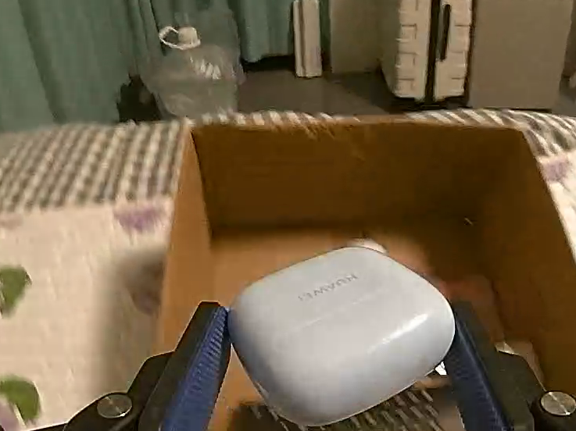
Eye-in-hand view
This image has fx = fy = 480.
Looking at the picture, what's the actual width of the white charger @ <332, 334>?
4.6 cm

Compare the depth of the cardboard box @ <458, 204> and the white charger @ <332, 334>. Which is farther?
The cardboard box

